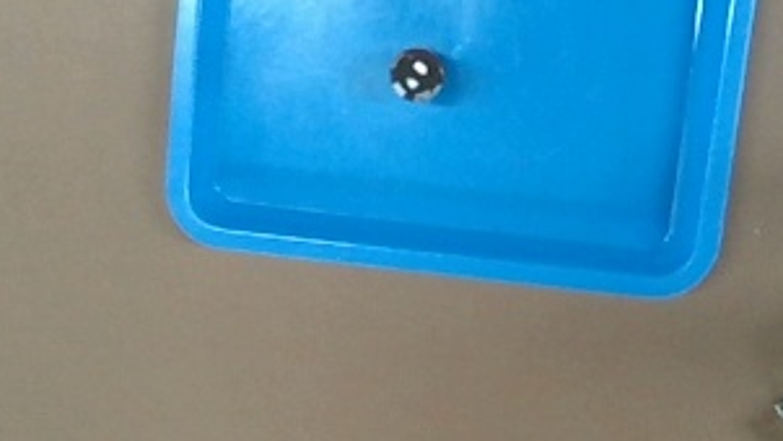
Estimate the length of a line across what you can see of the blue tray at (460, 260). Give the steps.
True span: about 33.2 cm
Edge pixels: (178, 14), (745, 79)
Span in the image = sqrt((745 - 178)^2 + (79 - 14)^2) = 571 px
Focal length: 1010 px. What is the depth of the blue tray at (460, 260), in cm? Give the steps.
Distance = focal length * true span / span in the image = 1010 * 33.2 / 571 = 58.7 cm
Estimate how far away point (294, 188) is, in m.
0.627
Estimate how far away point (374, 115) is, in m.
0.618
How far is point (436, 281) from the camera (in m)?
0.633
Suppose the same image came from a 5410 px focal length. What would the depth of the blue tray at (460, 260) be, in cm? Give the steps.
Distance = focal length * true span / span in the image = 5410 * 33.2 / 571 = 314.6 cm
